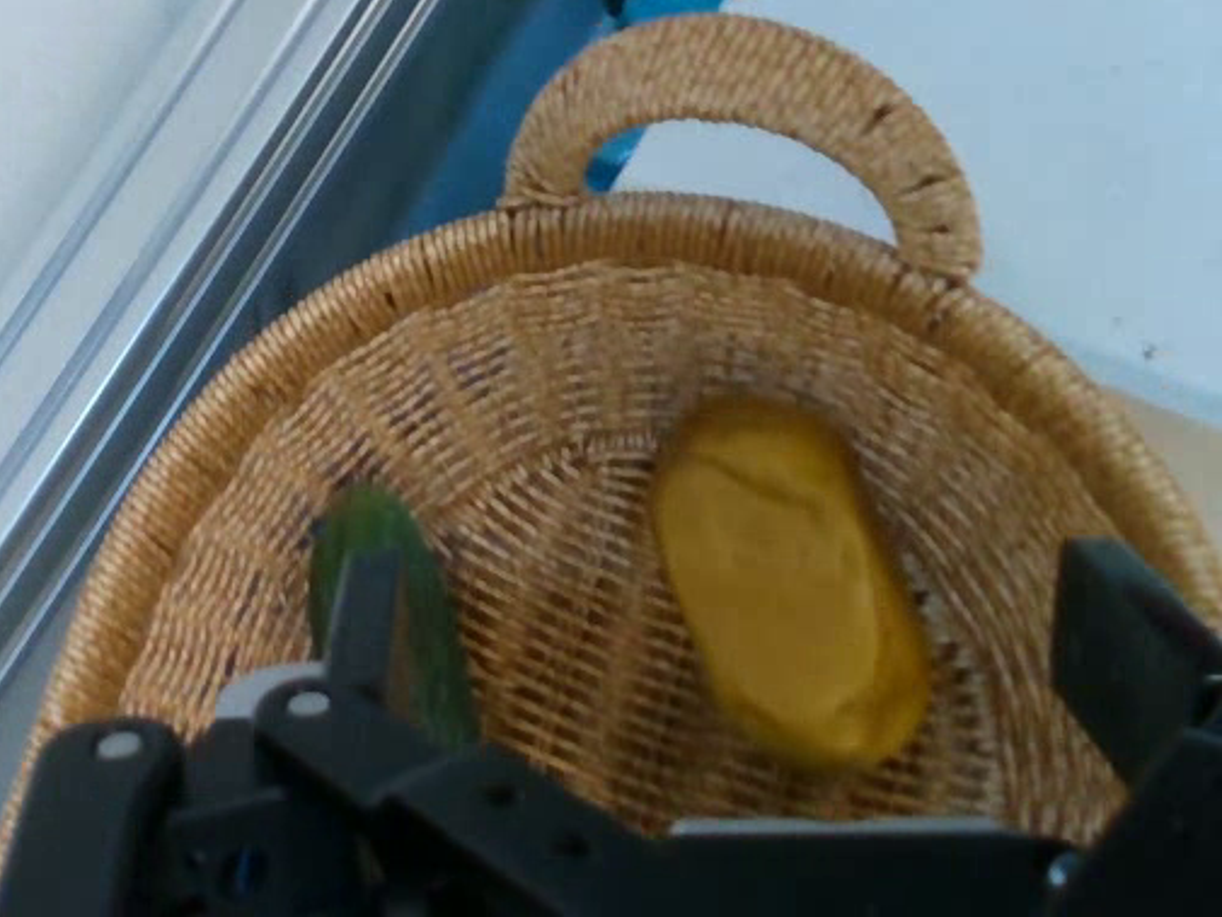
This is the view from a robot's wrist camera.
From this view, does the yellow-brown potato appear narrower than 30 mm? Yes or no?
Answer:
no
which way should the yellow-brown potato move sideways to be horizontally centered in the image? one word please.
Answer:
left
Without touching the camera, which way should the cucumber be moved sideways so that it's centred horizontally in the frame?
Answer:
right
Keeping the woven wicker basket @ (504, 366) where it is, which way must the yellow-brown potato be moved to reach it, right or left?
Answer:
left
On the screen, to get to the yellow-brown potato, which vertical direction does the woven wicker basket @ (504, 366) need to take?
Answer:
down
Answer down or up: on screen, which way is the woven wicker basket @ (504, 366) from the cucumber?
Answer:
up
